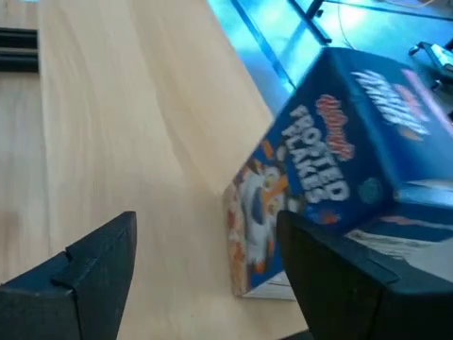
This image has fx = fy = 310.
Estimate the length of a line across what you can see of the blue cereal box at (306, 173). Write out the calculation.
Real size ≈ 12.4 cm
Edge pixels: (224, 203), (450, 123)
Size in pixels = √((450 - 224)² + (203 - 123)²) = 240 px
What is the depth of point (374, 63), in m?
0.119
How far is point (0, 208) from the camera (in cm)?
32.0
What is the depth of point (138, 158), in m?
0.218
